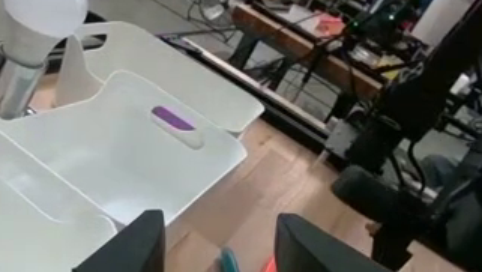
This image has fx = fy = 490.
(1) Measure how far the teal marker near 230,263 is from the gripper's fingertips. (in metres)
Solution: 0.296 metres
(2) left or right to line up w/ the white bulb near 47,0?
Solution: Left
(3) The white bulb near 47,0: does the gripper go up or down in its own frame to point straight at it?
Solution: Up
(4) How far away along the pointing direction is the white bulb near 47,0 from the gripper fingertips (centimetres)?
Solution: 24.9 centimetres
